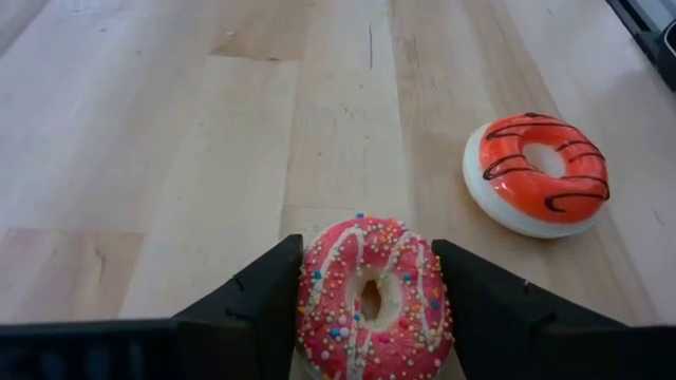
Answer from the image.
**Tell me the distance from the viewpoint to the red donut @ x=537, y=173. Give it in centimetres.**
The red donut @ x=537, y=173 sits about 11 cm away.

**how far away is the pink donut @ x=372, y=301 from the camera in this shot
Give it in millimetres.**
About 95 mm from the camera.

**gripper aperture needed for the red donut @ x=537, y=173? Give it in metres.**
Something like 0.05 m.

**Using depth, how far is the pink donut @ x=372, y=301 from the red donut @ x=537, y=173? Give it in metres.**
Just about 0.07 m.

